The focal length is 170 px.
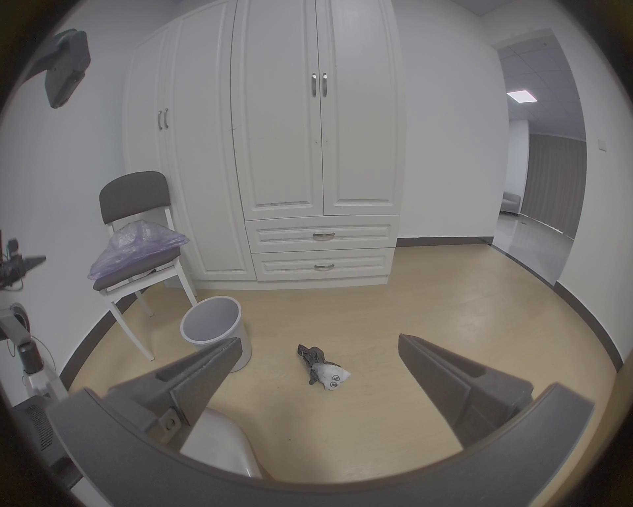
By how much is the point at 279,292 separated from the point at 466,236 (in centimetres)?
195.0

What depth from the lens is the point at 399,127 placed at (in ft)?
2.05

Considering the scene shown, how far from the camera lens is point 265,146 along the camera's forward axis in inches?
26.09

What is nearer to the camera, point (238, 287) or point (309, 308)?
point (309, 308)

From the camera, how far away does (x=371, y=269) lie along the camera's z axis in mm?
962

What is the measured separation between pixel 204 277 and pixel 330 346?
0.87 meters

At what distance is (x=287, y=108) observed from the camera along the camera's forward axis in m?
0.59

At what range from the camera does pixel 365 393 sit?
477 millimetres

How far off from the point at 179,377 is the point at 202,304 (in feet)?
2.25

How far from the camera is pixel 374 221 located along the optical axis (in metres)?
0.83

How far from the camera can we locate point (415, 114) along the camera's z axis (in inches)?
39.56

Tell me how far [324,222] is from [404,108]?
672mm

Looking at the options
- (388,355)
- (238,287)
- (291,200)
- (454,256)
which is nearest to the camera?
(388,355)

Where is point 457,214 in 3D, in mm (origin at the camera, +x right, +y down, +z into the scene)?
(1396, -396, 1372)

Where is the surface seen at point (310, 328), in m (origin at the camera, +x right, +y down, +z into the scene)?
(-0.028, 0.347, 0.762)

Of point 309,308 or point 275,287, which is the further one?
point 275,287

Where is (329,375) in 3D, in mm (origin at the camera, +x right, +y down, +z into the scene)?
(42, 400, 495)

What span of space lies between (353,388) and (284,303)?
1.831 ft

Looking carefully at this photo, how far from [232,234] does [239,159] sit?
0.38 metres

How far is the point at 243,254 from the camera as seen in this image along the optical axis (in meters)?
0.90

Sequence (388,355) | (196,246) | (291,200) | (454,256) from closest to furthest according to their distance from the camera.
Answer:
(388,355)
(291,200)
(196,246)
(454,256)

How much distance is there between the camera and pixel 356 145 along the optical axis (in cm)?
67.1

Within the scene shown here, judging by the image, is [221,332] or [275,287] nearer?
[221,332]
